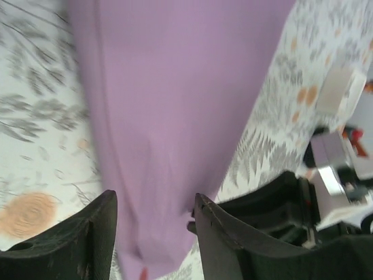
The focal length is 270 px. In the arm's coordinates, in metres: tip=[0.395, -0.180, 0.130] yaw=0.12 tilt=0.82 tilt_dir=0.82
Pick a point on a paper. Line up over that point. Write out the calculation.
Paper: pixel (169, 102)
Spot straight below the gripper: (72, 147)
Gap right in the image ~ 0.099 m
Gap up in the image ~ 0.030 m
Image right, in the arm's axes = (cos(yaw), sin(yaw)) = (cos(0.12), sin(0.12)) = (0.993, 0.120)
Image up, in the arm's axes = (-sin(yaw), cos(yaw)) = (-0.120, 0.993)
Move = gap right * image right + gap up * image up = 0.099 * (0.993, 0.120) + 0.030 * (-0.120, 0.993) = (0.095, 0.042) m
Goal = tip + move = (0.395, -0.180) + (0.095, 0.042) = (0.490, -0.138) m
Distance to move = sqrt(0.095**2 + 0.042**2) = 0.104 m
Lined up before the move (within 0.02 m)? 0.104 >= 0.02, so no
